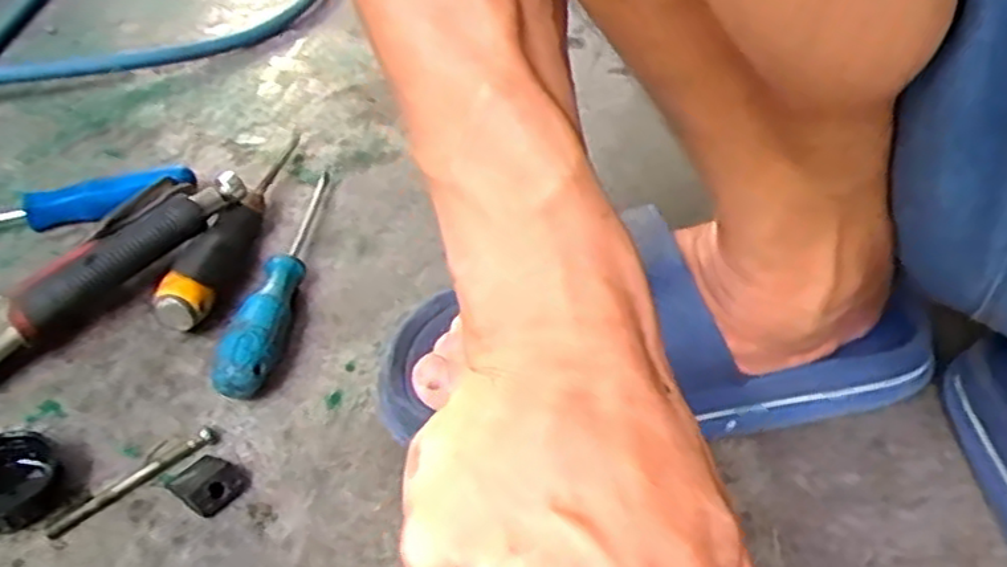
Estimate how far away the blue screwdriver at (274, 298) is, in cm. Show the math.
Edges: (328, 173), (215, 389)
True size parallel to the image plane: about 14.1 cm
Apparent size = sqrt((328 - 215)^2 + (389 - 173)^2) = 244 px
Focal length: about 800 px
Distance from the camera = focal length * true size / apparent size = 800 * 14.1 / 244 = 46.2 cm
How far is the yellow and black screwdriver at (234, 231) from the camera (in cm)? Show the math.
Edges: (299, 135), (161, 323)
True size parallel to the image plane: about 14.4 cm
Apparent size = sqrt((299 - 161)^2 + (323 - 135)^2) = 233 px
Distance from the camera = focal length * true size / apparent size = 800 * 14.4 / 233 = 49.4 cm
